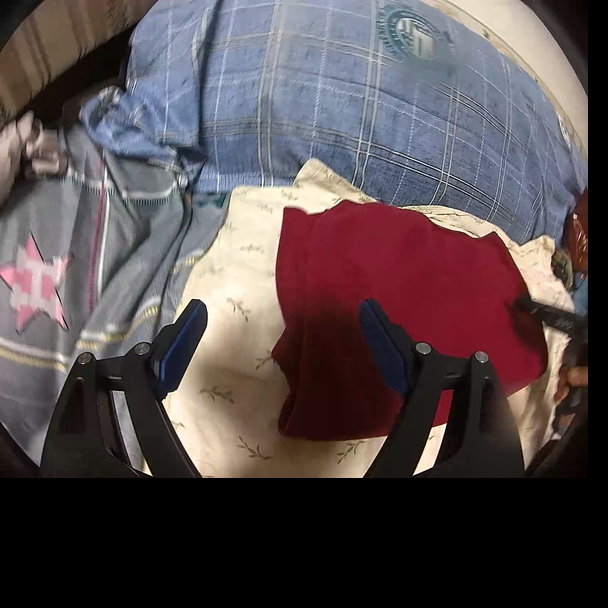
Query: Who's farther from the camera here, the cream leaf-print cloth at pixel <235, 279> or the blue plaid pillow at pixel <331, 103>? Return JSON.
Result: {"answer": "blue plaid pillow"}
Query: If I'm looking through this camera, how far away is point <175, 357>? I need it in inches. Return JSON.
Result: {"answer_in": 2.9}
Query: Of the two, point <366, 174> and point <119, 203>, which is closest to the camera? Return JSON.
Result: {"answer": "point <119, 203>"}
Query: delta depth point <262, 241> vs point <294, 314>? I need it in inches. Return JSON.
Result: {"answer_in": 3.4}
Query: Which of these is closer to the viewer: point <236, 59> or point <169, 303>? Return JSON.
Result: {"answer": "point <169, 303>"}
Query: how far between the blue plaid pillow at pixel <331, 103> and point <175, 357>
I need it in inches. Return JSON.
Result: {"answer_in": 13.1}
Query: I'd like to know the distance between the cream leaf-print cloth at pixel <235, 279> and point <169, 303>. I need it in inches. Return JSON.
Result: {"answer_in": 2.7}
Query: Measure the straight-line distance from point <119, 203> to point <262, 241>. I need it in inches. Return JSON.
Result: {"answer_in": 7.1}
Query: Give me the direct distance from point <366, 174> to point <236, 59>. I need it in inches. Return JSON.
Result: {"answer_in": 10.7}
